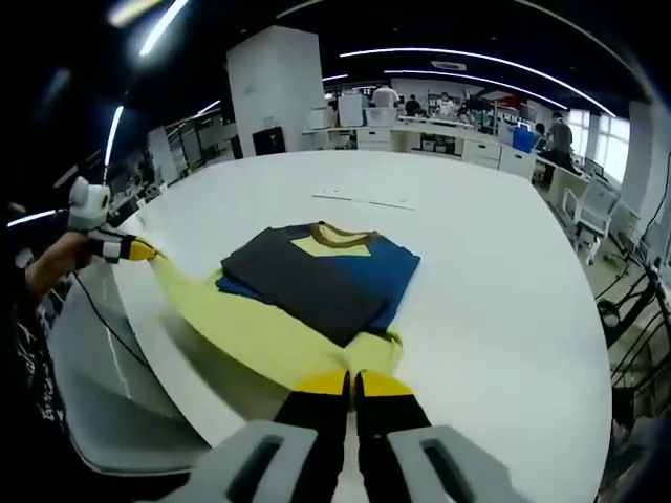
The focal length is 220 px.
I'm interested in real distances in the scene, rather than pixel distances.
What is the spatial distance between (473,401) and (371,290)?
0.656 feet

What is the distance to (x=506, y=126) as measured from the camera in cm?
168.5

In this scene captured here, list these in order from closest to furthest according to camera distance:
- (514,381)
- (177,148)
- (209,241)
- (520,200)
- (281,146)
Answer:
(514,381) → (209,241) → (520,200) → (281,146) → (177,148)

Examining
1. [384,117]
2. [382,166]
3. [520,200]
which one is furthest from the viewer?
[384,117]

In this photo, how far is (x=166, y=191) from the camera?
48.42 inches

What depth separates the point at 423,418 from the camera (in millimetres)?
63

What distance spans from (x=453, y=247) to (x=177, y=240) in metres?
0.729

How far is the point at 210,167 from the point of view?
153.4 cm

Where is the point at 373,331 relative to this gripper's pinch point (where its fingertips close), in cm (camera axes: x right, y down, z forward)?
(2.1, 2.3, 13.7)

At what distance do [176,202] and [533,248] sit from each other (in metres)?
1.434

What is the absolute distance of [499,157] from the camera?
1.598 meters

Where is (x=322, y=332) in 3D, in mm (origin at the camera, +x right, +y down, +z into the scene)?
(-31, 80, 265)

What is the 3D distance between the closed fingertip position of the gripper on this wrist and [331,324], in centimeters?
14.9

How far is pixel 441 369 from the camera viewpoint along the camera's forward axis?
215mm

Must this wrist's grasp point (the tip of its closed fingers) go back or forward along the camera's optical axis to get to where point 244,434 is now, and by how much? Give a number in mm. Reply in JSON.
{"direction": "back", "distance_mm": 78}

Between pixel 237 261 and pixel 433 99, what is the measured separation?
649.6 centimetres

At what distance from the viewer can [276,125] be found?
2.330 meters

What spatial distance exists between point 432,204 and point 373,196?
0.156 meters

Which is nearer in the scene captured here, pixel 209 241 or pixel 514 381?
pixel 514 381

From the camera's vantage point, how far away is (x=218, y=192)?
0.811 meters

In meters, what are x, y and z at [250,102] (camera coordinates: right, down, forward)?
(-1.352, -2.312, 2.200)

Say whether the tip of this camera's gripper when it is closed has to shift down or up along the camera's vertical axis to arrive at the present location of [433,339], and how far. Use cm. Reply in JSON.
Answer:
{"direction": "down", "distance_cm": 3.1}

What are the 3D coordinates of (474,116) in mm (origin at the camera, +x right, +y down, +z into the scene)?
(3133, -3744, 3821)

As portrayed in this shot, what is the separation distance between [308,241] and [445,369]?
322mm

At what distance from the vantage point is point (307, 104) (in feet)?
8.221

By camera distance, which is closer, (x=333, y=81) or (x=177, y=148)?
(x=177, y=148)

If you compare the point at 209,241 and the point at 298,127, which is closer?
the point at 209,241
